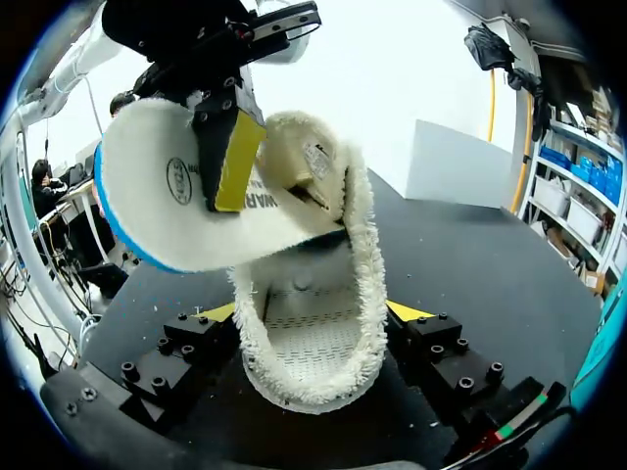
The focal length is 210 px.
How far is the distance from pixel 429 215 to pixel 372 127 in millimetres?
302

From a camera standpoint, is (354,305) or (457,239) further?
(457,239)

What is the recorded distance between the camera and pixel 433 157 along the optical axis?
295mm

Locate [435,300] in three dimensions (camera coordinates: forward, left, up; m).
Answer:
(0.140, -0.099, -0.055)

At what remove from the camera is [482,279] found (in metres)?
0.15

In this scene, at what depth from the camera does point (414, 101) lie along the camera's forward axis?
3.121 feet

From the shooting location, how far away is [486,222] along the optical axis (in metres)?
0.27

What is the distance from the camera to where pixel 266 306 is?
4.86 inches

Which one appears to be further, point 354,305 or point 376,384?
point 354,305

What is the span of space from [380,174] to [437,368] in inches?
17.63

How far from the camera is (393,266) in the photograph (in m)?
0.18

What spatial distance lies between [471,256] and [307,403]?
0.761 feet

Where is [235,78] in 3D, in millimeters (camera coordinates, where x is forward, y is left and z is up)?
(71, 36, 70)

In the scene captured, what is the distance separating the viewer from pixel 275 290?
13.5 cm

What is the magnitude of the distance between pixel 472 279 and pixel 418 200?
20.7cm

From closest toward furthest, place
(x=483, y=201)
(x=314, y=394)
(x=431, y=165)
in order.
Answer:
(x=314, y=394)
(x=431, y=165)
(x=483, y=201)

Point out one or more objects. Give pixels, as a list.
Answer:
- blue-edged white insole (162, 210)

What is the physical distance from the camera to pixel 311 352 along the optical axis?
97 mm
